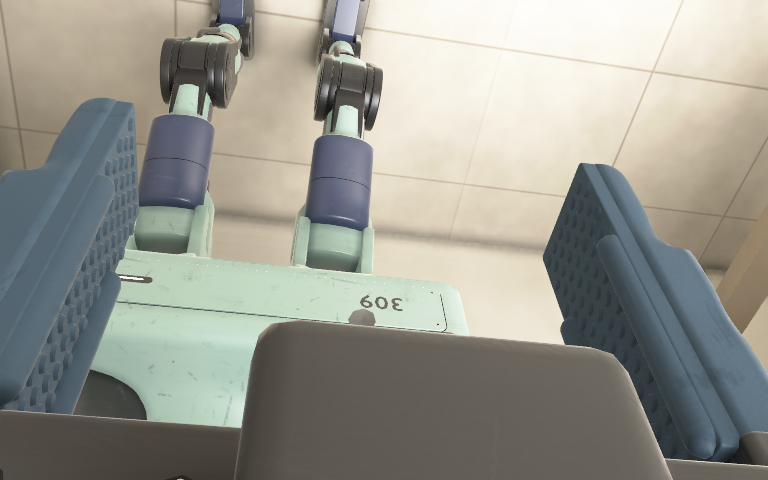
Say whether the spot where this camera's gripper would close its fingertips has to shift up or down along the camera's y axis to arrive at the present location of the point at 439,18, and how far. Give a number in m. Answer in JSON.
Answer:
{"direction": "up", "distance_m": 0.391}

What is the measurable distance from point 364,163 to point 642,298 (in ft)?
2.29

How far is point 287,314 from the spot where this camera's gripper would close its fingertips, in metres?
0.38

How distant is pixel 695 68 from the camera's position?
1361 millimetres

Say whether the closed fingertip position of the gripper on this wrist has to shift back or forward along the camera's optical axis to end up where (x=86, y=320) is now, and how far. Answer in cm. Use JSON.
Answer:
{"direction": "back", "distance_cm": 3.5}

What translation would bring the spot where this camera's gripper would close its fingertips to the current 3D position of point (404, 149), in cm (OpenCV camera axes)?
(4.8, -17.3, 128.2)

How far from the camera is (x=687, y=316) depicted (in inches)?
4.59

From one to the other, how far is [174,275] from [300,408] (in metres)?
0.52

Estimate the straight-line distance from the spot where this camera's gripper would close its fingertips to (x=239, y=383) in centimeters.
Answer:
39.8

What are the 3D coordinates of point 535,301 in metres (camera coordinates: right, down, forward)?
(0.314, 0.128, 1.459)

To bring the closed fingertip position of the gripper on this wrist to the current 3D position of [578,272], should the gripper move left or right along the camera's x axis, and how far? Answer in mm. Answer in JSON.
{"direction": "right", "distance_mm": 47}

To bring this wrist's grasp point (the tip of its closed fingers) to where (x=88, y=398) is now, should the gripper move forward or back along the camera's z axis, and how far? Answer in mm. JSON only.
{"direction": "forward", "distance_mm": 335}

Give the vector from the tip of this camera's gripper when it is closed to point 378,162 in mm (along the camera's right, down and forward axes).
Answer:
(-5, -148, 1298)

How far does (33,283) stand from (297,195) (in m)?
1.41

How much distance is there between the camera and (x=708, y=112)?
55.90 inches

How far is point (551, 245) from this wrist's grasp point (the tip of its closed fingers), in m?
0.05

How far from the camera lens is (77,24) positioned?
1.26 metres

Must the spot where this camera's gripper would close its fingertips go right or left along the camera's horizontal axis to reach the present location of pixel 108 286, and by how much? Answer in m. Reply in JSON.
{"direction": "left", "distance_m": 0.046}

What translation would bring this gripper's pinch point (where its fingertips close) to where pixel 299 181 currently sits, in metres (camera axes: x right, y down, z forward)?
(-0.171, -0.111, 1.317)

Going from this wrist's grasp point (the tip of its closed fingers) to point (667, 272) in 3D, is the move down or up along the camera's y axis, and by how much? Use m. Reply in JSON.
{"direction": "down", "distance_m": 0.018}
